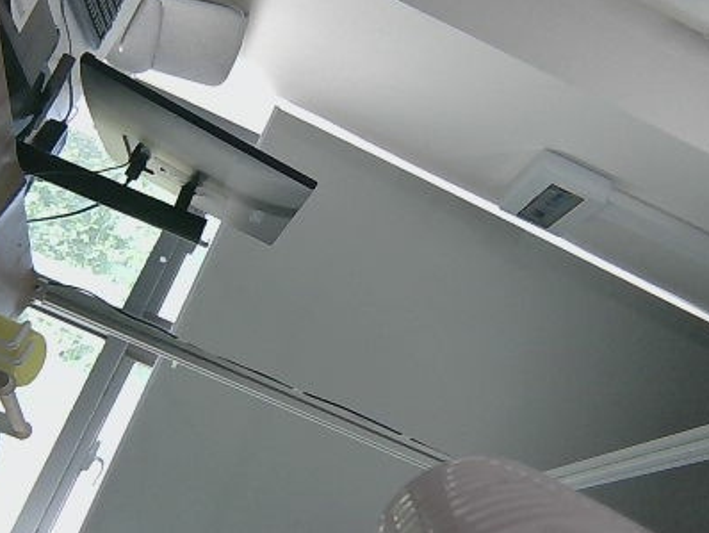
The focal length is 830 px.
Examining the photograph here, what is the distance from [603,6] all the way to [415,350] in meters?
1.214

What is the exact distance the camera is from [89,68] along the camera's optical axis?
969 millimetres

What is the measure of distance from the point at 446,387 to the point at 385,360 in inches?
8.94

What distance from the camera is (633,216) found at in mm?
2701

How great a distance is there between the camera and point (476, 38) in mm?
2309

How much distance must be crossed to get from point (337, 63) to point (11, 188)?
1703 mm

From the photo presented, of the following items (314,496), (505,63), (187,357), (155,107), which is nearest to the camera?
(155,107)

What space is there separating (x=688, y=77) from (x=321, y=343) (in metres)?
1.371

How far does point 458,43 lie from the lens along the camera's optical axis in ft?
7.703

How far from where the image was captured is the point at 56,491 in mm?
2513

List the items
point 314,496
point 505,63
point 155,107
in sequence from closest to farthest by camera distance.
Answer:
point 155,107
point 505,63
point 314,496

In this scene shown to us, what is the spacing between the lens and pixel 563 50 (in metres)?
2.367

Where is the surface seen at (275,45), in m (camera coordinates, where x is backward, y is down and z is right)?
(-2.628, -0.702, -0.252)

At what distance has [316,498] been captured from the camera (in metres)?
2.551

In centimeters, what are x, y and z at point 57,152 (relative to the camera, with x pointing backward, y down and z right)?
(-139.7, -19.5, -50.7)

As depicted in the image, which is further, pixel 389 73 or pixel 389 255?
pixel 389 255

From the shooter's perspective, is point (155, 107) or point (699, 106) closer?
point (155, 107)

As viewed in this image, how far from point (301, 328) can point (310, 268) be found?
20.9 cm

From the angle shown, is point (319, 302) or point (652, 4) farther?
point (319, 302)

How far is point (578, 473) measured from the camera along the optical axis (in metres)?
1.253

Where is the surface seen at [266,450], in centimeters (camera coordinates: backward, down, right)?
(-254.0, 56.6, -27.2)

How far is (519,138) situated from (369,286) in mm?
687

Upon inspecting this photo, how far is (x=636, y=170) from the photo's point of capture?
8.440 feet
